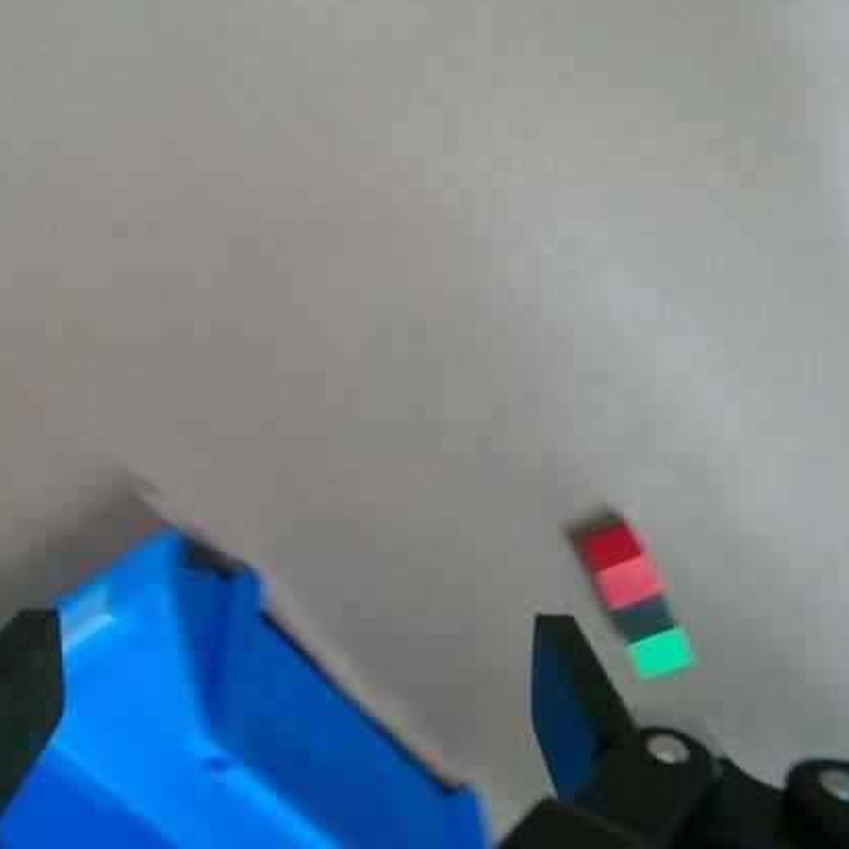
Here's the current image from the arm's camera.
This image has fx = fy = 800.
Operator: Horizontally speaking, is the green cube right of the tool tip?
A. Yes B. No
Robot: A
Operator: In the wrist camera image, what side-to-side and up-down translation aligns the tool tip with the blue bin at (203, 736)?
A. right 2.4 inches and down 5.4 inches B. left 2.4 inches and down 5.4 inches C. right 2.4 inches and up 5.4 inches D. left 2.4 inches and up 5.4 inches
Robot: B
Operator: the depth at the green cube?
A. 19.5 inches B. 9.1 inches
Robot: A
